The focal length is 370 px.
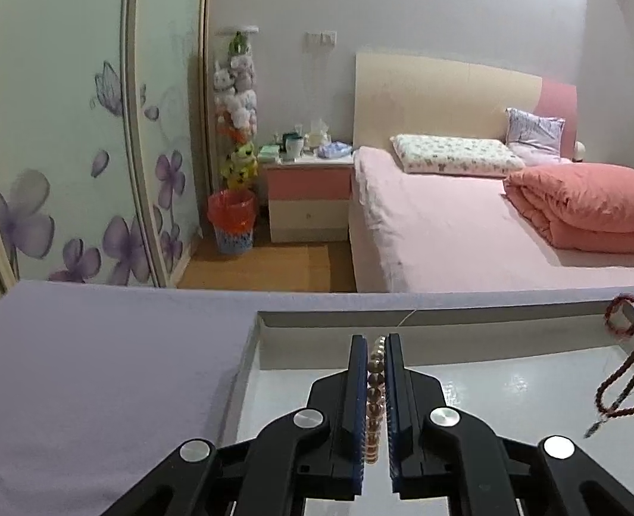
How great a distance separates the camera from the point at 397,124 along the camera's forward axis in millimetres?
1926

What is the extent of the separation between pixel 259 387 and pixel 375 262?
915 millimetres

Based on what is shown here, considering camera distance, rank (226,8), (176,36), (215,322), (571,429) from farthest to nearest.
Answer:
(226,8), (176,36), (215,322), (571,429)

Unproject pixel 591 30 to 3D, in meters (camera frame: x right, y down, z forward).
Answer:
(1.735, -1.537, 1.559)

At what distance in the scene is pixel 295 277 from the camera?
5.635ft

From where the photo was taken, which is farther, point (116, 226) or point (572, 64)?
point (572, 64)

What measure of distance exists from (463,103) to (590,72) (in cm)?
102.8

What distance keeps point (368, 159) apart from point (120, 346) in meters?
1.690

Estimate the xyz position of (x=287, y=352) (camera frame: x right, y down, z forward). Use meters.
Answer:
(-0.022, 0.067, 0.258)

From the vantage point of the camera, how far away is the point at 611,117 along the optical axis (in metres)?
1.825

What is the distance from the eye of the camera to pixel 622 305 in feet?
0.804

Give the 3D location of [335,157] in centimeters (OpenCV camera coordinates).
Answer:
(8.6, -51.4, 182.8)

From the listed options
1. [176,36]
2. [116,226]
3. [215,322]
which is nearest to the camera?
[215,322]

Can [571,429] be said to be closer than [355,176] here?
Yes

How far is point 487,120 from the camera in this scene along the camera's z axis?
1.874 m

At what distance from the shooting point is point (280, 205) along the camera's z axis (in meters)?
1.897

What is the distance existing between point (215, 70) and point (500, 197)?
1.547 metres

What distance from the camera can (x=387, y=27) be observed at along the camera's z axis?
173.0 cm

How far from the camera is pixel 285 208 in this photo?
189.9 cm

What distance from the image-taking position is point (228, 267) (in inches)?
71.17

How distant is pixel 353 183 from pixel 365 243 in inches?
21.12

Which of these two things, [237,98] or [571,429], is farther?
[237,98]

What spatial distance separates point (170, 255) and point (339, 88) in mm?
1258
